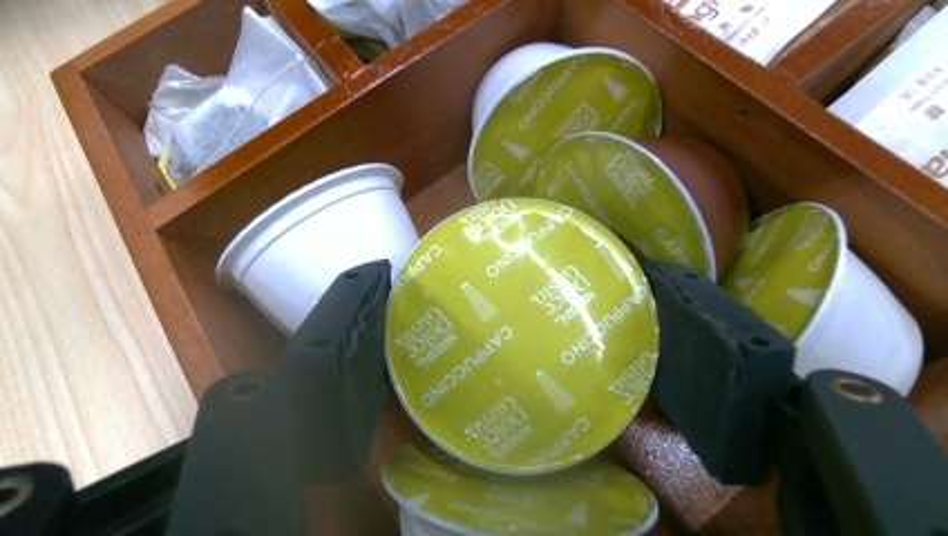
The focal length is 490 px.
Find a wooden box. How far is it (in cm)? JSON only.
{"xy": [390, 117], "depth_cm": 12.8}
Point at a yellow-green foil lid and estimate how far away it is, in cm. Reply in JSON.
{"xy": [522, 329], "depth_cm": 8.2}
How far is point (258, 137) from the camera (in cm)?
11.6
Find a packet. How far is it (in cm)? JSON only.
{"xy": [273, 81], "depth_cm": 13.4}
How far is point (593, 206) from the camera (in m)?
0.115
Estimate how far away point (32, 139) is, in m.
0.198
